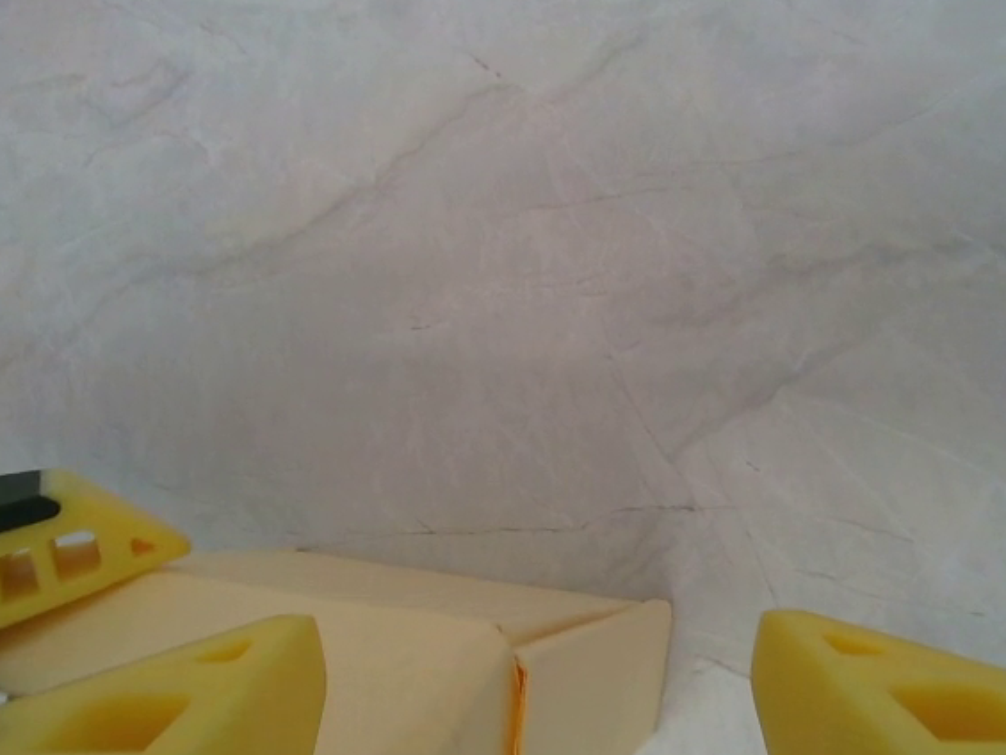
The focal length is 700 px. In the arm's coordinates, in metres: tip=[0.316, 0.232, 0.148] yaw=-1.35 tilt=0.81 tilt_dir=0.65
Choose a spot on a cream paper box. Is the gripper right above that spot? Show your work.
Cream paper box: at (483, 695)
Spot straight below the gripper: (712, 605)
Offset right in the image ≈ -0.023 m
Offset up in the image ≈ -0.011 m
Image right, in the arm's axes = (cos(yaw), sin(yaw)) = (cos(-1.35), sin(-1.35)) = (0.219, -0.976)
Image up, in the arm's axes = (-sin(yaw), cos(yaw)) = (0.976, 0.219)
Move = offset right * image right + offset up * image up = -0.023 * (0.219, -0.976) + (-0.011) * (0.976, 0.219) = (-0.016, 0.020) m
Goal = tip + move = (0.316, 0.232) + (-0.016, 0.020) = (0.300, 0.252) m
Length of the move = sqrt((-0.016)^2 + 0.020^2) = 0.026 m
Lined up (within 0.02 m)? 0.026 >= 0.02, so no
